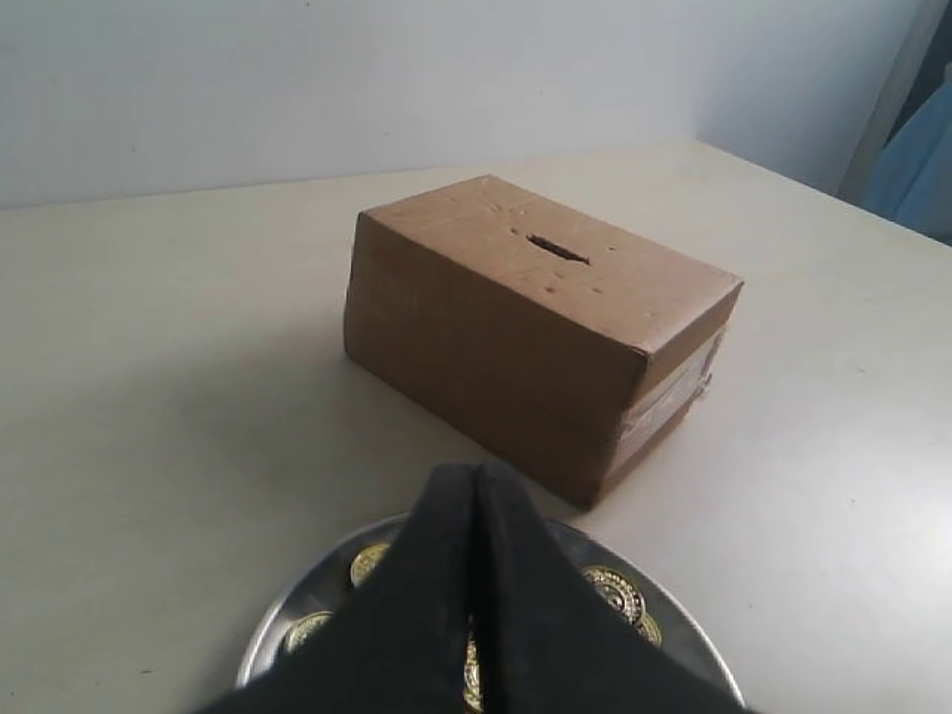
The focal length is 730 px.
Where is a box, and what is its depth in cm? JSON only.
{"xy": [560, 335], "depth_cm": 37.1}
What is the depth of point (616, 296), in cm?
39.4
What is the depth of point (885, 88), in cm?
137.9
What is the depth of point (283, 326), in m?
0.511
